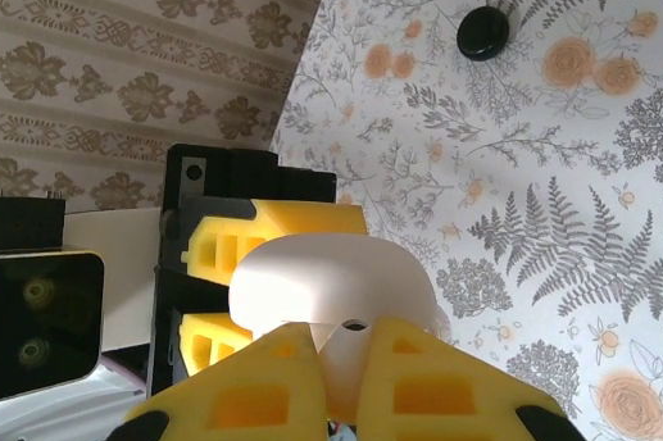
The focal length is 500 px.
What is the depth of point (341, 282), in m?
0.097
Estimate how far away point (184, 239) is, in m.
0.163
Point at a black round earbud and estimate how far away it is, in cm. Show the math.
Position in the image: (482, 32)
Opposite edges: (483, 7), (483, 60)
Apparent size = 60 - 7 = 53 px
Physical size ≈ 4.8 cm
Distance from the camera = focal length × physical size / apparent size = 500 × 4.8 / 53 = 45.3 cm
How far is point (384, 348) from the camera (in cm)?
8.0
